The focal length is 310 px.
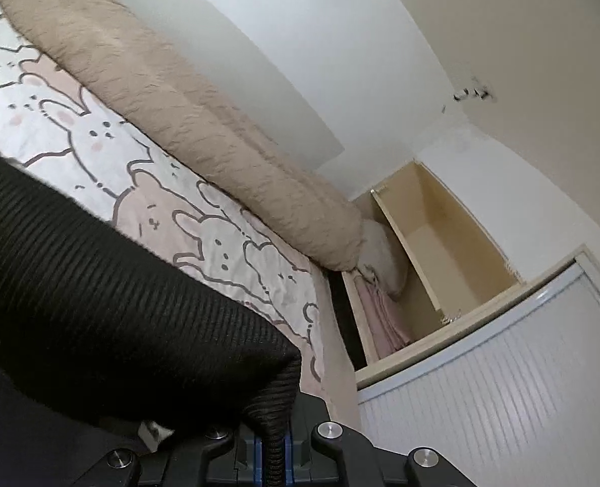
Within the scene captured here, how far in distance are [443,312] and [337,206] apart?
578mm

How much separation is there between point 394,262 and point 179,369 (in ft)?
4.158

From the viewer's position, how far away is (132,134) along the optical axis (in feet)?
2.422

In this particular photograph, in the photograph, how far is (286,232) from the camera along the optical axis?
1074 mm

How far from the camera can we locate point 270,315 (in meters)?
0.759

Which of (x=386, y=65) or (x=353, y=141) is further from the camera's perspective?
(x=353, y=141)

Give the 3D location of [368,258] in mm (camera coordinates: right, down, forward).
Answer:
(271, 55, 1213)

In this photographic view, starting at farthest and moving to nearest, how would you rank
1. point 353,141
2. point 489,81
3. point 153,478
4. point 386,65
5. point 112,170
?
point 353,141
point 386,65
point 489,81
point 112,170
point 153,478

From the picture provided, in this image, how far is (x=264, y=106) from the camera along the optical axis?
3.619 ft

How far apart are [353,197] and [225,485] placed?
1.392 meters

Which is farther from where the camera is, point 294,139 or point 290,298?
point 294,139

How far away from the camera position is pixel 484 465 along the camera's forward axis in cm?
48.6

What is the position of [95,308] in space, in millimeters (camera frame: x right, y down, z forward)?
(-44, 13, 56)

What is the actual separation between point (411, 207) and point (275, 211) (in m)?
0.722

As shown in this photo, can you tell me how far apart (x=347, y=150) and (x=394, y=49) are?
19.29 inches

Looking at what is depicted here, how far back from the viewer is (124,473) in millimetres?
48

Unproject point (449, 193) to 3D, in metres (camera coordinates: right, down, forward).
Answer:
(0.556, -0.201, 1.056)

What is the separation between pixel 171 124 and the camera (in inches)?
31.31

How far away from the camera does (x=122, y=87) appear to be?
697 mm

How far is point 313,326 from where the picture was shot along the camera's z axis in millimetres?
883

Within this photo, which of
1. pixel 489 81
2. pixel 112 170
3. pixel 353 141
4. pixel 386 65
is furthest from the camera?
pixel 353 141

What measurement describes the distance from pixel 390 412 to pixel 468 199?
752 mm

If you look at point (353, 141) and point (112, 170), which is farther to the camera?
point (353, 141)
